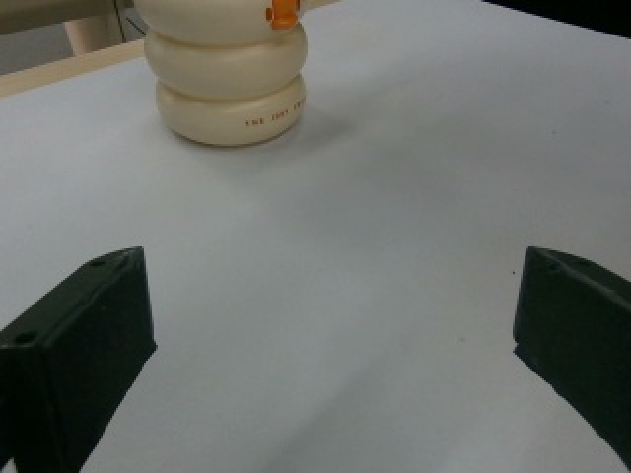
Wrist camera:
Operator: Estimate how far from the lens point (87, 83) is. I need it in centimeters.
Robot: Around 34.1 cm
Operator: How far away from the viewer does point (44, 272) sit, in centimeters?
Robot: Around 20.3 cm
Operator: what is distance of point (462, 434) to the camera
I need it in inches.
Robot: Around 6.3 in
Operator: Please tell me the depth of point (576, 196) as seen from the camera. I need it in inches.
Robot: Around 10.5 in
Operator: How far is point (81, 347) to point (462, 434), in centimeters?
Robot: Around 14.3 cm
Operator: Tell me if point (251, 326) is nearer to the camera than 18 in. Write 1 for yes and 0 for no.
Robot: 1
